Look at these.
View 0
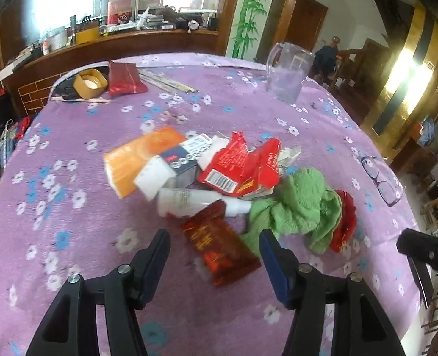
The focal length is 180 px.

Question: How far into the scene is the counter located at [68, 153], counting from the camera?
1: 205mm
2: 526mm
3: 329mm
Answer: 1

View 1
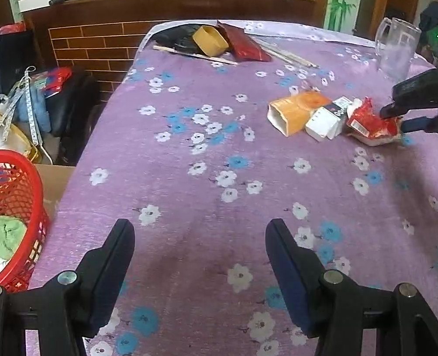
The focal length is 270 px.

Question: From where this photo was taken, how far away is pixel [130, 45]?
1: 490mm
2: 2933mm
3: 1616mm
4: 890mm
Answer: 4

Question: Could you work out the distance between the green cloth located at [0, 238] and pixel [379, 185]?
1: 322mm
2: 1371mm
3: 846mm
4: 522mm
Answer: 4

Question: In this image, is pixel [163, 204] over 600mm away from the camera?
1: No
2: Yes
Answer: 1

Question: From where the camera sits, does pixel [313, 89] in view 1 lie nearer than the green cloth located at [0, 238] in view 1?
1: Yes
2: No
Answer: 2

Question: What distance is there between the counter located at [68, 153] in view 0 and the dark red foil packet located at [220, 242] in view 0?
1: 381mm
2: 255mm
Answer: 2

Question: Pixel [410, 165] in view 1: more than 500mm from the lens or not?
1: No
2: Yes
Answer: 1

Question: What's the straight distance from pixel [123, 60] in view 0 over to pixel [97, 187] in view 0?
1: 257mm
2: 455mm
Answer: 2

